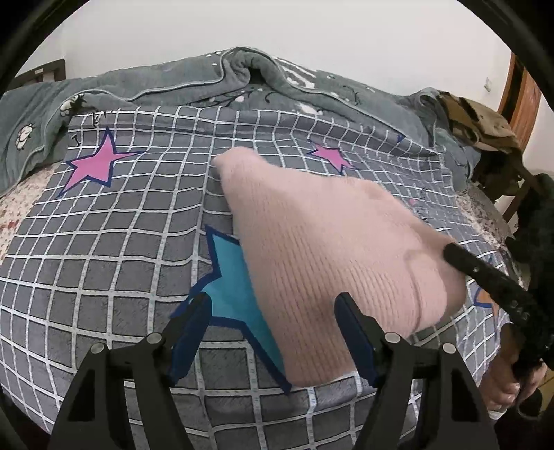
Q: How far are the rumpled grey-green blanket at [207, 75] and the spot at pixel [393, 360] from each other?
A. 809 millimeters B. 1187 millimeters C. 551 millimeters D. 375 millimeters
A: C
Q: Please report the distance between the lens and the grey checked sheet at [104, 243].
A. 250 millimeters B. 179 millimeters C. 128 millimeters D. 351 millimeters
A: B
Q: Between the rumpled grey-green blanket at [207, 75] and the pink ribbed knit garment at [322, 243], which is at greater depth?
A. the rumpled grey-green blanket B. the pink ribbed knit garment
A: A
Q: What's the z-distance of the spot at pixel [373, 217] from the camera?
A. 128 millimeters B. 80 millimeters C. 322 millimeters D. 203 millimeters
A: D
Q: The spot at pixel [277, 374] is it farther from camera than the spot at pixel [376, 198]?
A. No B. Yes
A: A
Q: please estimate depth for the spot at pixel [268, 315]
A. 144 millimeters B. 285 millimeters
A: A
Q: Depth reading at the spot at pixel [393, 360]?
A. 27 millimeters B. 6 millimeters C. 13 millimeters D. 59 millimeters
A: D
Q: How far is the spot at pixel [106, 139] from where the picture was taken?
A. 666 millimeters B. 198 millimeters C. 444 millimeters D. 297 millimeters
A: D
